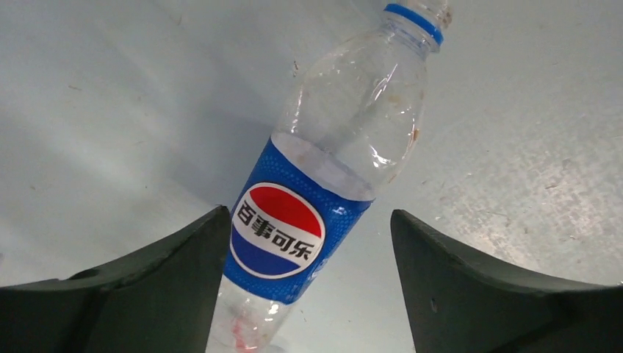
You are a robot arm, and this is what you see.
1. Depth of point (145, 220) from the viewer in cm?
21.1 centimeters
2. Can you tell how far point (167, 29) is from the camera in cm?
15.8 centimeters
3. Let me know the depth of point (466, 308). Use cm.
7.4 centimeters
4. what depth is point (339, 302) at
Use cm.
25.7 centimeters
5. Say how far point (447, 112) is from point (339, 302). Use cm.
16.8 centimeters
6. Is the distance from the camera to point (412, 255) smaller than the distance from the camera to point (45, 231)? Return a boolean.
true
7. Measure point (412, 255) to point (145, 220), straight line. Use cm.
17.7 centimeters
